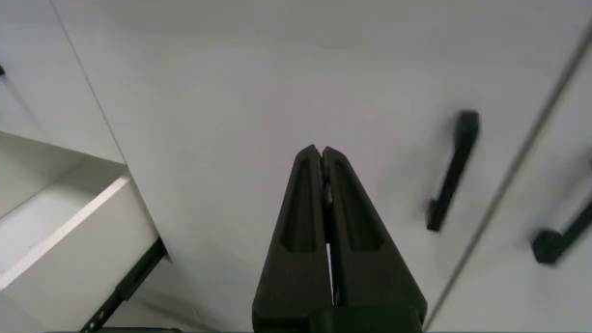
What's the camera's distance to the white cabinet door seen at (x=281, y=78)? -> 23.6 cm
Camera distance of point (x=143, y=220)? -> 46.9 cm
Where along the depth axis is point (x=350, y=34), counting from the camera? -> 19.9 cm
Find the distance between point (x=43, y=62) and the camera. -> 32.4 cm
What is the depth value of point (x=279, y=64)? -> 22.9 cm
